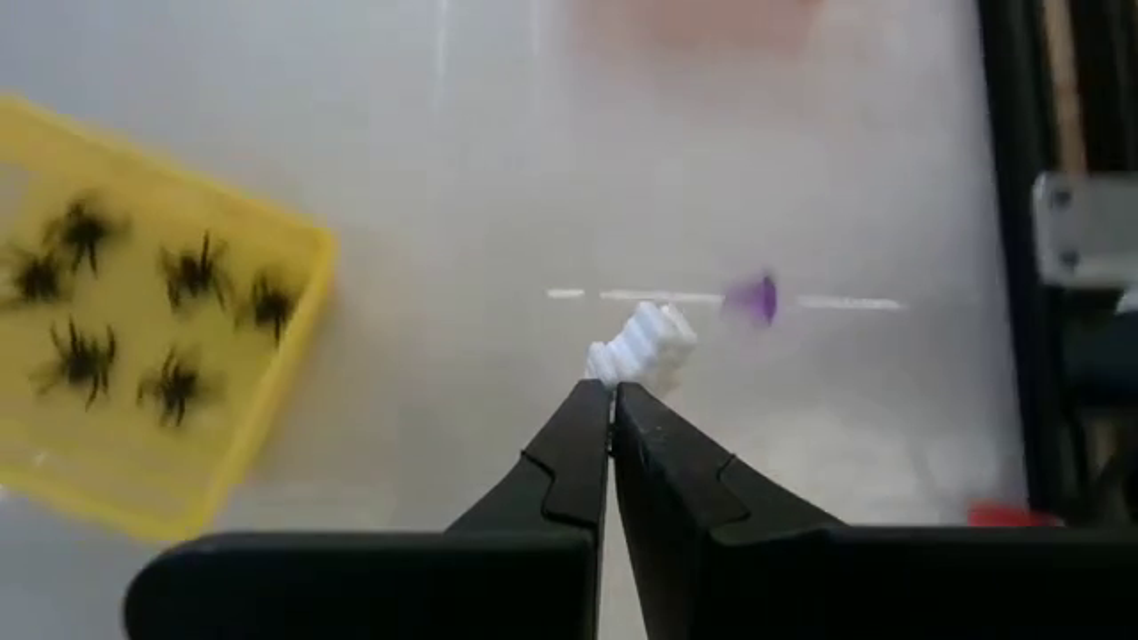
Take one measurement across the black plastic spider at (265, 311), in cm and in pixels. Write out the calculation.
Real size ≈ 2.0 cm
Opposite edges: (258, 328), (278, 284)
Size in pixels = √((278 - 258)² + (328 - 284)²) = 48 px
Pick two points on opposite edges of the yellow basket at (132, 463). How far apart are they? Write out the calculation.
Real size ≈ 11.5 cm
Opposite edges: (39, 497), (177, 167)
Size in pixels = √((177 - 39)² + (497 - 167)²) = 358 px
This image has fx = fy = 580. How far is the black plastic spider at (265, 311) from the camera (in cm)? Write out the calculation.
Depth = focal length · real size / size in pixels = 580 · 2.0 / 48 = 24.2 cm
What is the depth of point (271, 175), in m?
0.253
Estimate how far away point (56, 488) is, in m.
0.180
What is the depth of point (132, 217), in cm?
24.0
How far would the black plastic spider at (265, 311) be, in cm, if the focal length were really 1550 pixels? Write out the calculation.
Depth = focal length · real size / size in pixels = 1550 · 2.0 / 48 = 64.6 cm
